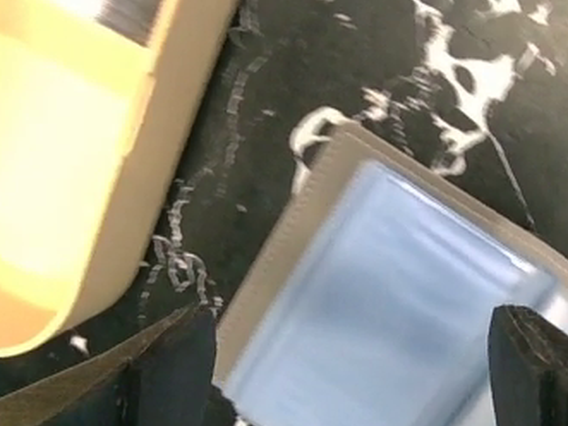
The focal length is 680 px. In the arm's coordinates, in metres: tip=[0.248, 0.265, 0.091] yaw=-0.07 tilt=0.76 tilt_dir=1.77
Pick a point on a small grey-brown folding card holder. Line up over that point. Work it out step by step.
Small grey-brown folding card holder: at (354, 328)
Going straight down, the gripper lands at: (401, 268)
Gap right in the picture ≈ -0.016 m
Gap up in the picture ≈ -0.020 m
Picture right, in the arm's axes = (cos(yaw), sin(yaw)) = (cos(-0.07), sin(-0.07)) = (0.998, -0.070)
Picture up, in the arm's axes = (-sin(yaw), cos(yaw)) = (0.070, 0.998)
Move = gap right × picture right + gap up × picture up = -0.016 × (0.998, -0.070) + (-0.020) × (0.070, 0.998) = (-0.017, -0.019) m
Target = tip + move = (0.248, 0.265) + (-0.017, -0.019) = (0.231, 0.246) m
Distance to move = √((-0.017)² + (-0.019)²) = 0.025 m
Already lined up (within 0.02 m)? 0.025 ≥ 0.02, so no
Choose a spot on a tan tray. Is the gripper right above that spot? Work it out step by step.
Tan tray: at (14, 134)
Going straight down, the gripper lands at: (401, 268)
Gap right in the picture ≈ -0.141 m
Gap up in the picture ≈ 0.040 m
Picture right, in the arm's axes = (cos(yaw), sin(yaw)) = (cos(-0.07), sin(-0.07)) = (0.998, -0.070)
Picture up, in the arm's axes = (-sin(yaw), cos(yaw)) = (0.070, 0.998)
Move = gap right × picture right + gap up × picture up = -0.141 × (0.998, -0.070) + 0.040 × (0.070, 0.998) = (-0.138, 0.050) m
Target = tip + move = (0.248, 0.265) + (-0.138, 0.050) = (0.110, 0.315) m
Distance to move = √((-0.138)² + 0.050²) = 0.147 m
Lined up (within 0.02 m)? 0.147 ≥ 0.02, so no
